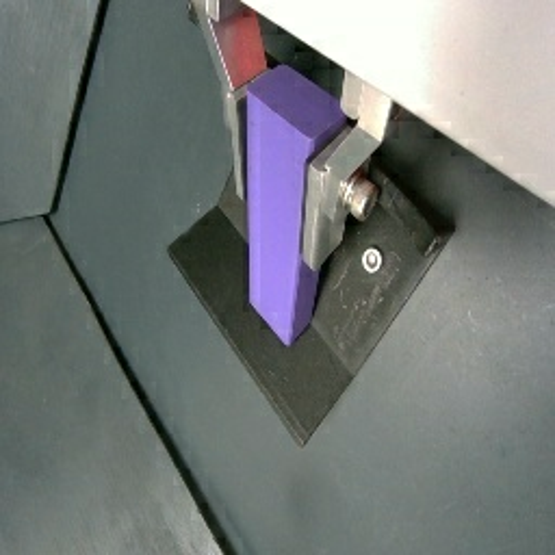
From the look of it, the surface at (506, 482) is 6.2 in from the camera.
Of the surface at (187, 462) and the surface at (432, 137), the camera is closer to the surface at (432, 137).
Taking depth into account, the surface at (150, 478) and the surface at (280, 161) are 8.9 in apart.
